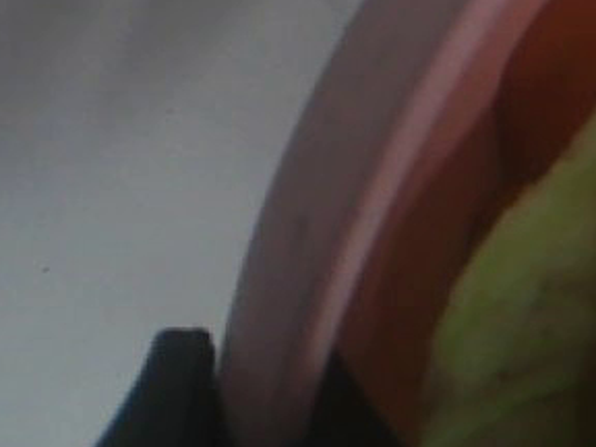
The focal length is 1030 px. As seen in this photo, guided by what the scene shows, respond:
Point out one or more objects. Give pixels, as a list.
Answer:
- pink plate (439,90)

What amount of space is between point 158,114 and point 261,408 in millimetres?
159

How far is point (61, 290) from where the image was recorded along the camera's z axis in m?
0.245

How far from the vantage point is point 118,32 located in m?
0.227

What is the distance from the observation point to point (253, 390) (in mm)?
91

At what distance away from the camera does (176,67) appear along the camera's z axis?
0.238 m

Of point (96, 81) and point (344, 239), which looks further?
point (96, 81)

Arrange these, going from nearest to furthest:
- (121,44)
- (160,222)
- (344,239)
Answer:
(344,239), (121,44), (160,222)

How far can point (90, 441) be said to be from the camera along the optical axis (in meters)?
0.266

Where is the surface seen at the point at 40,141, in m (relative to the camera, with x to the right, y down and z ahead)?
(-0.058, -0.018, 0.227)

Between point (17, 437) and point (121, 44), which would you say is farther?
point (17, 437)

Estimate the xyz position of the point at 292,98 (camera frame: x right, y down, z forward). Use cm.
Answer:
(-0.1, -3.2, 25.9)

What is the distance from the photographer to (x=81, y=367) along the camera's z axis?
0.840ft

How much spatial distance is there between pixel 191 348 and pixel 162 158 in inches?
5.56

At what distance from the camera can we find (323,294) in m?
0.081

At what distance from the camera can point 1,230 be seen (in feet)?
0.756
